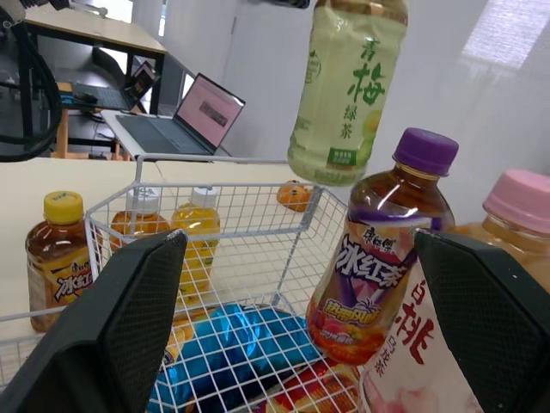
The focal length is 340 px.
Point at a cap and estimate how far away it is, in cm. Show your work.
Pixel: (426, 151)
Edges: (400, 141), (452, 160)
Size in the image = sqrt((452 - 400)^2 + (160 - 141)^2) = 55 px
Actual size: about 3.1 cm
Distance from the camera = focal length * actual size / size in the image = 340 * 3.1 / 55 = 19.2 cm
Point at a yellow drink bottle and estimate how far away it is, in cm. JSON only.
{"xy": [198, 217], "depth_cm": 37.1}
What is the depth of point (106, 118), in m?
1.130
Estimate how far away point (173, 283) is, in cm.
8.8
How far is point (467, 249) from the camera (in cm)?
7.8
